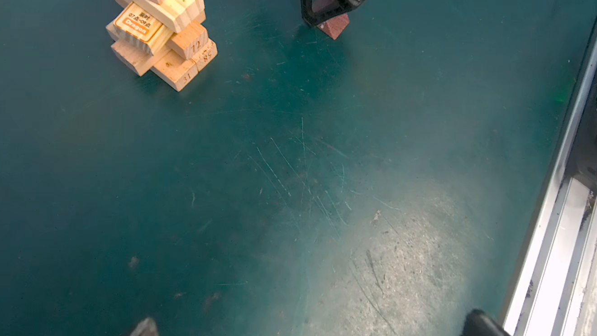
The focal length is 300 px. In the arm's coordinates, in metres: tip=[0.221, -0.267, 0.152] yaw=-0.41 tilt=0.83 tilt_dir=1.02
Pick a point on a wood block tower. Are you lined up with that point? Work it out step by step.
Wood block tower: at (157, 8)
Going straight down, the gripper lands at: (275, 299)
Error right in the image ≈ -0.087 m
Error up in the image ≈ 0.167 m
Image right, in the arm's axes = (cos(yaw), sin(yaw)) = (cos(-0.41), sin(-0.41)) = (0.917, -0.399)
Image up, in the arm's axes = (-sin(yaw), cos(yaw)) = (0.399, 0.917)
Move = error right · image right + error up · image up = -0.087 · (0.917, -0.399) + 0.167 · (0.399, 0.917) = (-0.013, 0.188) m
New position = tip + move = (0.221, -0.267) + (-0.013, 0.188) = (0.208, -0.079) m
Distance to move = √((-0.013)² + 0.188²) = 0.188 m
Lined up (within 0.02 m)? 0.188 ≥ 0.02, so no
